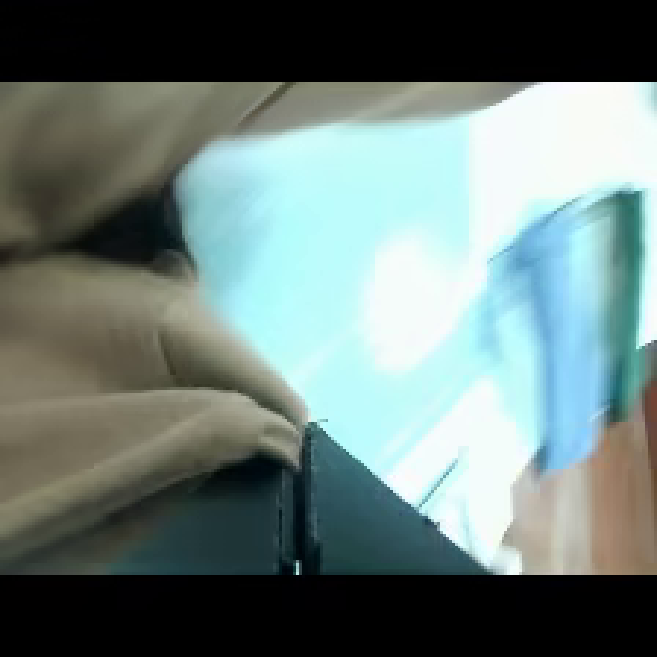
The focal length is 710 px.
### Check whether pixel <576, 441> lies at a greater depth than pixel <476, 541>.
yes

### Is pixel <350, 203> less than 0.7 m from the camera?
yes

### Is pixel <567, 300> nearer to the point the photo was taken from than pixel <365, 285>?
no

### For pixel <344, 195> and pixel <262, 180>, whose distance to the camera is larger?
pixel <344, 195>

### Estimate the true distance between pixel <365, 285> and pixel <576, 441>. (Unit: m) A rough figure will do.
0.52

### What's the length of the vector from pixel <567, 300> to pixel <476, 541> (m)? A rough figure will do.
0.31

